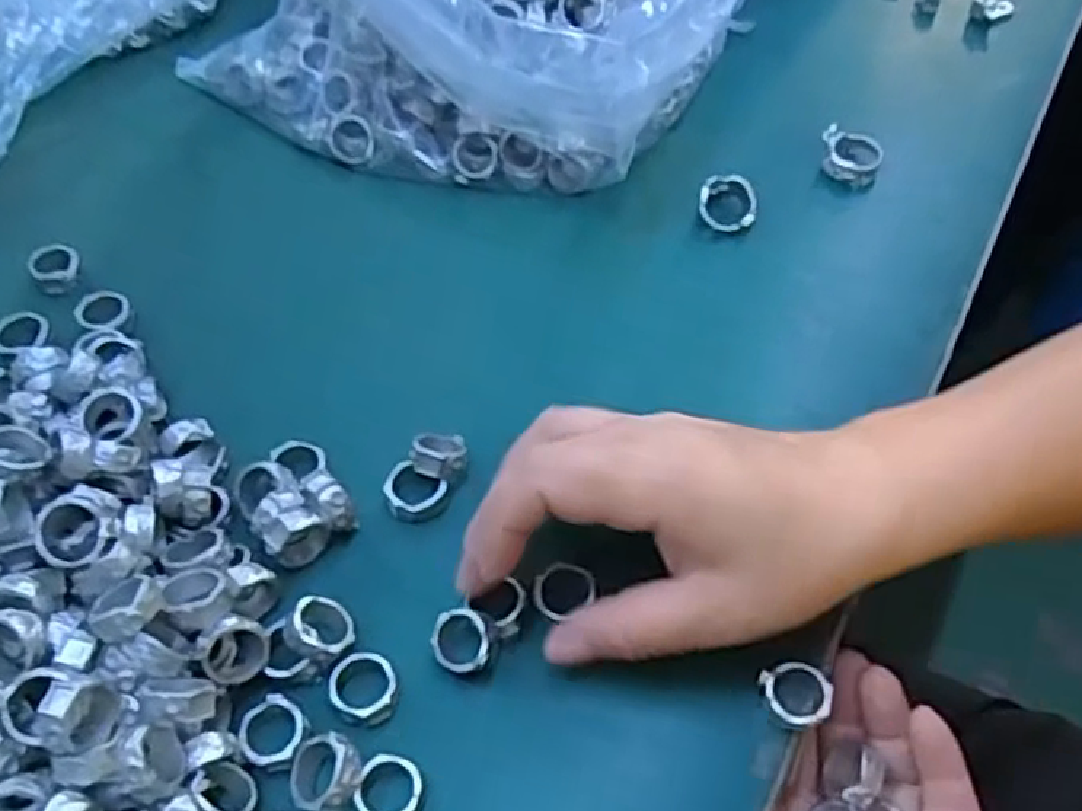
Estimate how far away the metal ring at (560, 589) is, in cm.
32.8
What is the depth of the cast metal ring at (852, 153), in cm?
44.4
